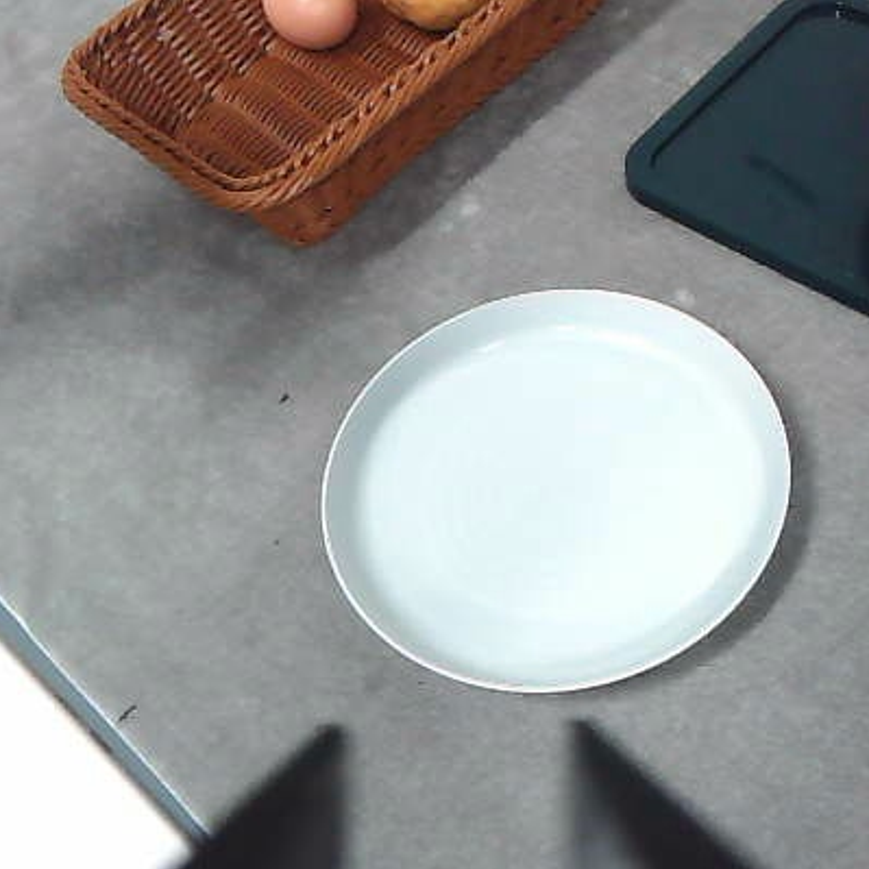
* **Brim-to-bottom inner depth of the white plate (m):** 0.012 metres
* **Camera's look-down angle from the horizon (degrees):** 54°
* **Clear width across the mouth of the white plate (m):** 0.174 metres
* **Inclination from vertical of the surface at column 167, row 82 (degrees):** 19°
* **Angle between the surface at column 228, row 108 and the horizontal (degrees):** 1°
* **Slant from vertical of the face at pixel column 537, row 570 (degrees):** 90°
